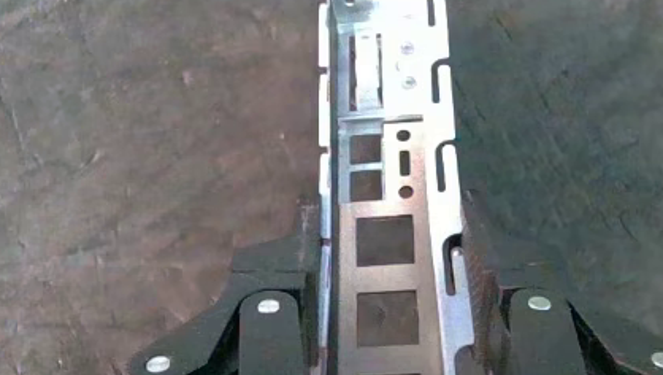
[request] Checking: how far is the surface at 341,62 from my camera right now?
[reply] about 18.4 cm
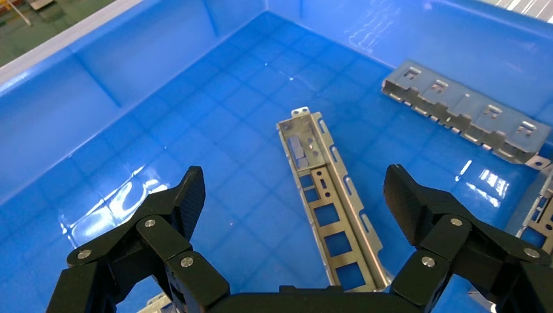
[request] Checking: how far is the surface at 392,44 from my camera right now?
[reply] about 24.1 cm
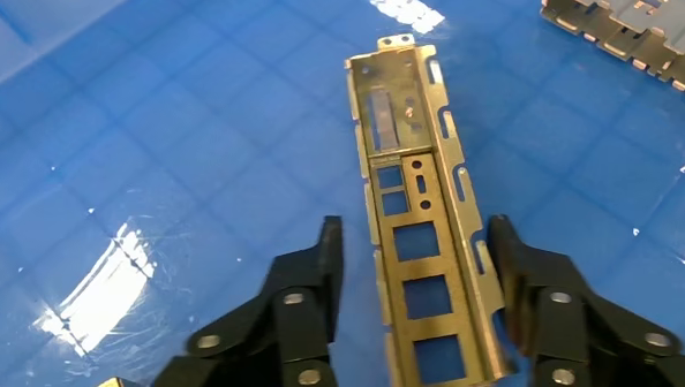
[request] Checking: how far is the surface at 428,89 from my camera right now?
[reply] about 18.3 cm
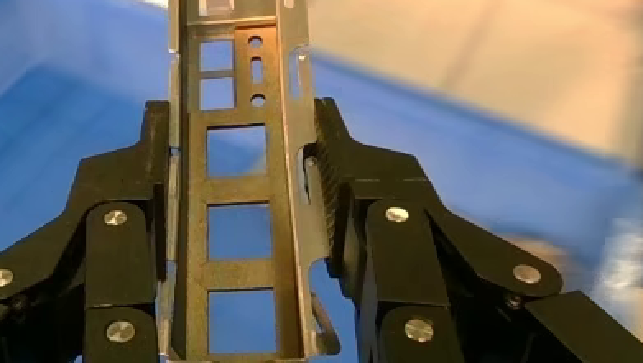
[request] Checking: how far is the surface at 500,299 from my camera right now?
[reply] about 11.3 cm
